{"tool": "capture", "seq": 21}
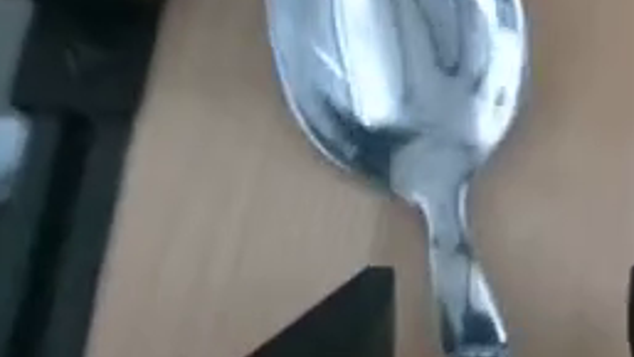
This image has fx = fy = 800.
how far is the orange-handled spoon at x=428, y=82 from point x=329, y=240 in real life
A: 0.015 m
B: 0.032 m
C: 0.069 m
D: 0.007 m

B

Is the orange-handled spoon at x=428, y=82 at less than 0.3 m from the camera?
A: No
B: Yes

B

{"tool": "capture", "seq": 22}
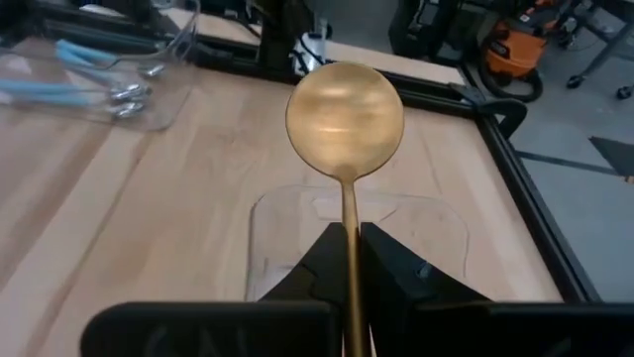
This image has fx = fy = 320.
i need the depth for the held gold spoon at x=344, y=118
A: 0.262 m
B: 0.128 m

B

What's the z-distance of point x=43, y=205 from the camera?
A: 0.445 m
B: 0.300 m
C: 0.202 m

B

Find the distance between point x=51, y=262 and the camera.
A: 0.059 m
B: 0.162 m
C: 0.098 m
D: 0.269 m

D

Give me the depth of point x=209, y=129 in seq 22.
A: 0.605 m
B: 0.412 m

B

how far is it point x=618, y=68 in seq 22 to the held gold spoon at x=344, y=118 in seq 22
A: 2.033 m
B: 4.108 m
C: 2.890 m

B

